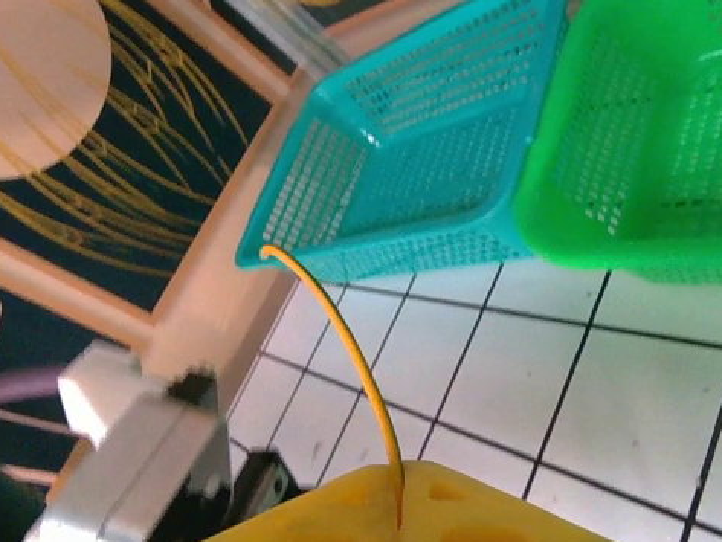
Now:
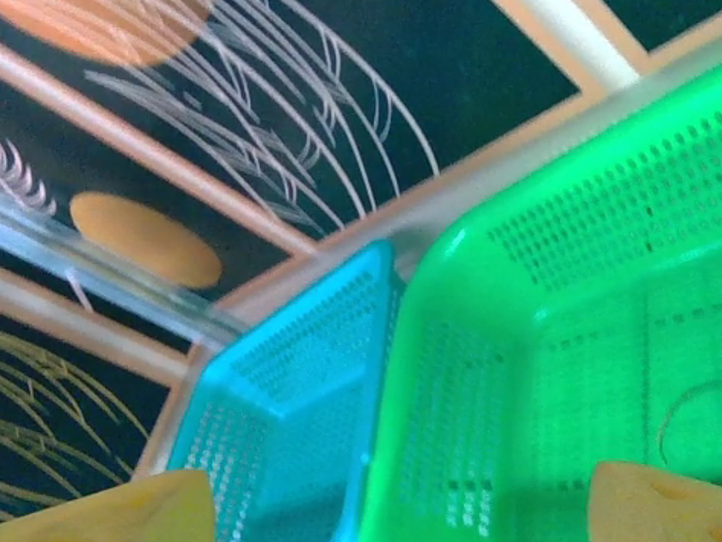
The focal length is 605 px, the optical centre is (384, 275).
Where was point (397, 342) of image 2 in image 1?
[568, 49]
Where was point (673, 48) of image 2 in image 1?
out of view
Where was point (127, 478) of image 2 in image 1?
[226, 178]
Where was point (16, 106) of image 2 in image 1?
out of view
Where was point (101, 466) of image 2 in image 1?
[204, 160]
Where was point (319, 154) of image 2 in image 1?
out of view
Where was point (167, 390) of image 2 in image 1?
[269, 106]
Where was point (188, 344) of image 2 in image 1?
[293, 65]
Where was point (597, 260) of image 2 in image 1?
out of view
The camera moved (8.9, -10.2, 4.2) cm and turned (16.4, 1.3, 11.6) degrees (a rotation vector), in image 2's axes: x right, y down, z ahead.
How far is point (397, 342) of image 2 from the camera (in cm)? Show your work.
Same point in image 1: (568, 49)
Lens distortion: small
Without the rotation = (568, 49) rotated by (-16.4, -1.3, -11.6) degrees = (512, 203)
Parallax in y = 203 - 342 = -139 px
Pixels from centre = 203 - 275 = -72 px
Depth = (focal length × move down - pixels from centre × move ahead) / parallax = (605 × (-10.2) - (-72) × 4.2) / (-139) = (-6171 - (-302.4)) / (-139) = -5868.6 / (-139) = 42.2 cm
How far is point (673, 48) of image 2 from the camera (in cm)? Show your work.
Same point in image 1: out of view, so can't triangulate
Depth by eye ≈ 32.7 cm
